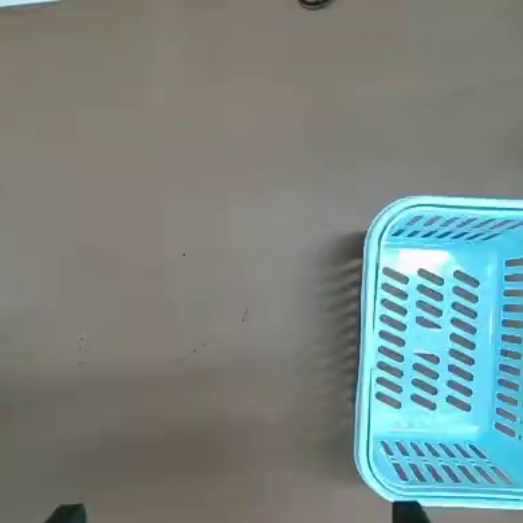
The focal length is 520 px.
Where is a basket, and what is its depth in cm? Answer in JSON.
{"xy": [474, 350], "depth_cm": 60.1}
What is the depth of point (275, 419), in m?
0.610
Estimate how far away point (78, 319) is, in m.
0.605
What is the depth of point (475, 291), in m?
0.598
